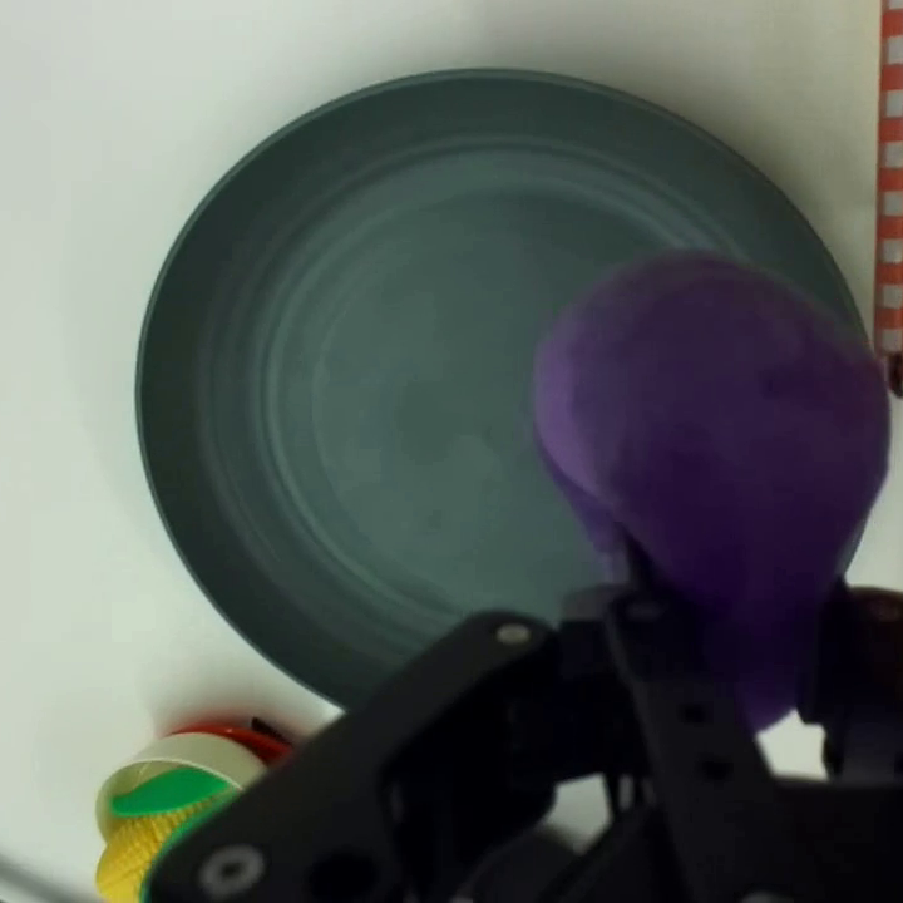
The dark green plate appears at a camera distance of 33.5cm.
